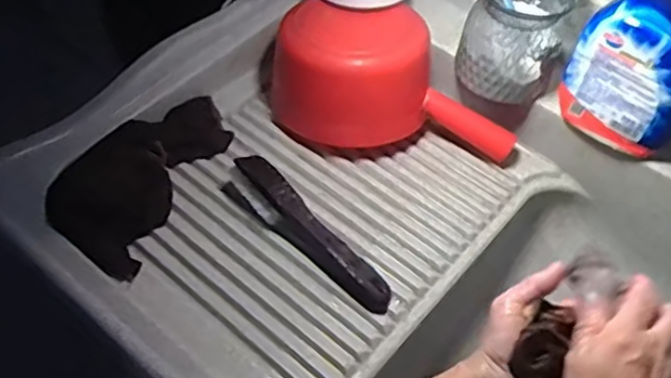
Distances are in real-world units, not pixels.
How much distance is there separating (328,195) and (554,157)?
26.6cm

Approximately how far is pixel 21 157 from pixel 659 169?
634mm

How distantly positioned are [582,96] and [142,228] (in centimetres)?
45.9

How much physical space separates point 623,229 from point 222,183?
0.452 m

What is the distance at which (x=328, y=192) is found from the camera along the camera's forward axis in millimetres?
704

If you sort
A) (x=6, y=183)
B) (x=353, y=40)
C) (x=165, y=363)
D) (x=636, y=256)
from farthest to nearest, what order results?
(x=636, y=256)
(x=353, y=40)
(x=6, y=183)
(x=165, y=363)

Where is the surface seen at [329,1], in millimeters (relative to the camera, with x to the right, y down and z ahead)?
(-7, -207, 747)

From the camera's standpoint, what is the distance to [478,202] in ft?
2.407

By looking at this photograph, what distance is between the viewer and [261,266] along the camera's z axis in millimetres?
649

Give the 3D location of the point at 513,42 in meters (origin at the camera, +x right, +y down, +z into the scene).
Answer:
(0.180, -0.148, 0.682)

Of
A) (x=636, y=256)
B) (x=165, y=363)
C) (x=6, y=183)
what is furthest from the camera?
(x=636, y=256)

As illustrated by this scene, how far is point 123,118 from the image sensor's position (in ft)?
2.304

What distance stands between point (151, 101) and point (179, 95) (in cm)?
3.4

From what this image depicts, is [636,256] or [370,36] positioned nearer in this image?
[370,36]

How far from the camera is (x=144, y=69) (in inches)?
28.53

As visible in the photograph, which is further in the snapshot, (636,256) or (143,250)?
(636,256)

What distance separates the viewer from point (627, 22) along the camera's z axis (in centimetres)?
62.3

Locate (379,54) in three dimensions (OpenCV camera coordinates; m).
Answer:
(0.045, -0.138, 0.694)

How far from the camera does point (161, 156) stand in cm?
69.6

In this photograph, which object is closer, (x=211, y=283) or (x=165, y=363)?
(x=165, y=363)

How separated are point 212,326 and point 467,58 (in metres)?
0.378

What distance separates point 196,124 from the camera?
28.63 inches

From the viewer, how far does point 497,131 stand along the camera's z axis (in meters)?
0.747
